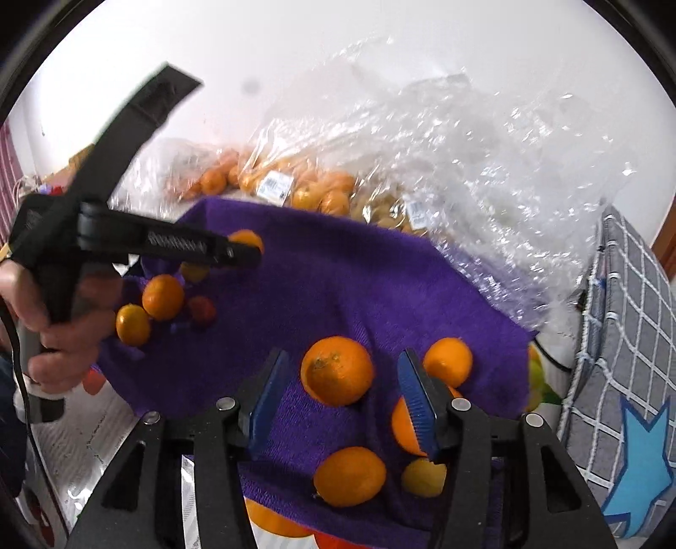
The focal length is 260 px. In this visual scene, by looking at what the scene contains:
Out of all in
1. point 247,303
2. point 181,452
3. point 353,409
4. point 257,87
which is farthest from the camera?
point 257,87

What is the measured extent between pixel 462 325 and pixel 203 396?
0.625 feet

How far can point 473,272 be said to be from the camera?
0.177 m

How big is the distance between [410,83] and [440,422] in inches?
13.28

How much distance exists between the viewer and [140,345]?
0.160 m

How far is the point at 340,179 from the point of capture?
0.281 m

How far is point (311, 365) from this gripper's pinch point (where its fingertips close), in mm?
21

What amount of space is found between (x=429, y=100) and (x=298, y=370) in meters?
0.299

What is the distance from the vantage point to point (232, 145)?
1.285 ft

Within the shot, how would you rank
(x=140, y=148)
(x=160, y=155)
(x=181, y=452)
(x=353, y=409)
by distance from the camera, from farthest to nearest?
(x=160, y=155), (x=353, y=409), (x=140, y=148), (x=181, y=452)

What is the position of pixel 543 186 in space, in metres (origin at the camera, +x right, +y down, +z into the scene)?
(0.161, -0.081, 0.150)

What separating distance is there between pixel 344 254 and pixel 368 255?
21mm

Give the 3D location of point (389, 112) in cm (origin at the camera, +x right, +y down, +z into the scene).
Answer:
(5.3, -20.1, 24.7)

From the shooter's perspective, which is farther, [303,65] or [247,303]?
[303,65]

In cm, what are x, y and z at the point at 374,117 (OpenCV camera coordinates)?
(3.8, -19.9, 25.6)

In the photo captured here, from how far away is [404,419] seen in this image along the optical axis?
0.118 meters

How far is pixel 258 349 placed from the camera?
0.173 meters

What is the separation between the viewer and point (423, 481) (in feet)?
0.327

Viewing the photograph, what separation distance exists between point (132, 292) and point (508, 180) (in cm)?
35.0

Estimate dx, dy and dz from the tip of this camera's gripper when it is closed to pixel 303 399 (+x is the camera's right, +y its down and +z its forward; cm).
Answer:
(-2.5, 3.3, 2.1)

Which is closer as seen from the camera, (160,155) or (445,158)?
(445,158)

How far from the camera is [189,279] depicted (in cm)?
20.2

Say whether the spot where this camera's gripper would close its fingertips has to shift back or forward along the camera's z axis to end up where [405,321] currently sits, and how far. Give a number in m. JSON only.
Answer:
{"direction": "forward", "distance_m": 0.059}

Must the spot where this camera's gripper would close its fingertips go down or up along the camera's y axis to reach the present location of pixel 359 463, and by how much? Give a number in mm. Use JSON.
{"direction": "down", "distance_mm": 47}

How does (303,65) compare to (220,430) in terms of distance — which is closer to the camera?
(220,430)

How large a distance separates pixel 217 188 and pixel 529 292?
1.300 ft

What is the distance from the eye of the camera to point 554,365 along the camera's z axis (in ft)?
0.520
